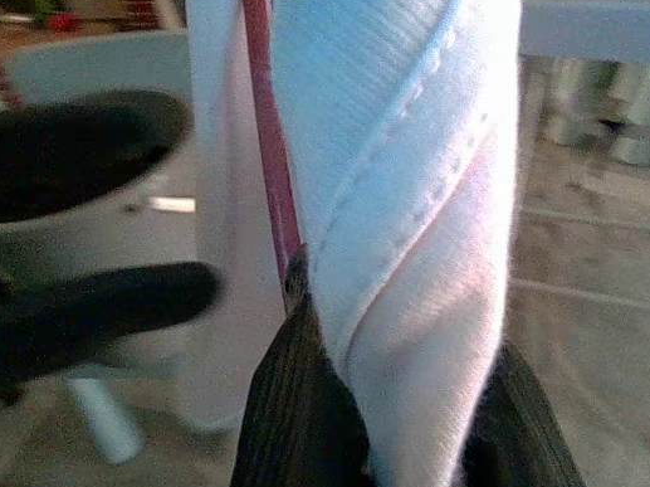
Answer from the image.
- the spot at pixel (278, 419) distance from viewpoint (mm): 61
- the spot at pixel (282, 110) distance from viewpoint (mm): 63
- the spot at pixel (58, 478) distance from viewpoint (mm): 928
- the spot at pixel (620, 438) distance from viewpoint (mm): 846
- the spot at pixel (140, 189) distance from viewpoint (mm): 511
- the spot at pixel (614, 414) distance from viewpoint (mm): 872
